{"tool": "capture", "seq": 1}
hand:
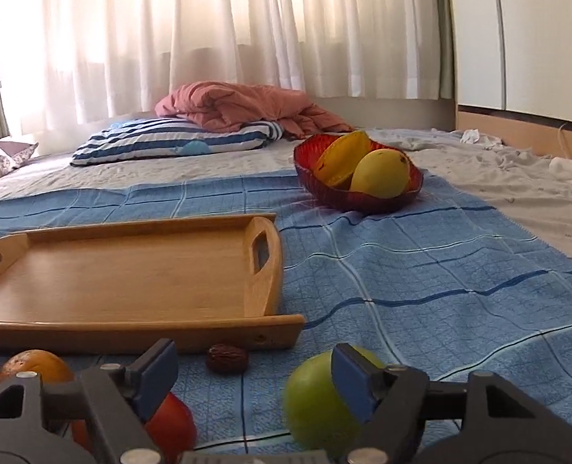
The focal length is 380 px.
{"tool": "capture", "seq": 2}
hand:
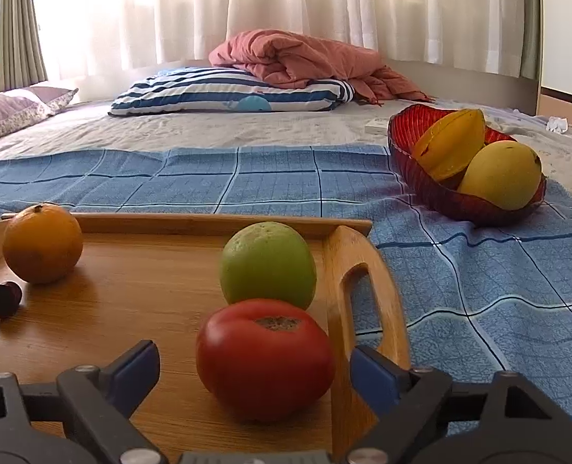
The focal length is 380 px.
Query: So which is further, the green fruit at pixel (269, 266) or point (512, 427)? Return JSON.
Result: {"estimate": "green fruit at pixel (269, 266)"}
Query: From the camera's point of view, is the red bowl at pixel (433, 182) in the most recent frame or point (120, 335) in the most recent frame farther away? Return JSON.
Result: {"estimate": "red bowl at pixel (433, 182) in the most recent frame"}
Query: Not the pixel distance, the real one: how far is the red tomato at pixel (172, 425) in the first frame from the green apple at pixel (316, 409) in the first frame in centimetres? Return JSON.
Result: {"estimate_cm": 7.0}
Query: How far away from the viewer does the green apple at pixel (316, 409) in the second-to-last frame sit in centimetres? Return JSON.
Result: {"estimate_cm": 14.4}
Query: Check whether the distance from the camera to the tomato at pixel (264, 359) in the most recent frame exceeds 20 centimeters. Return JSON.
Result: {"estimate": false}
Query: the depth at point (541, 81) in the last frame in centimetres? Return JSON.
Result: {"estimate_cm": 127.3}
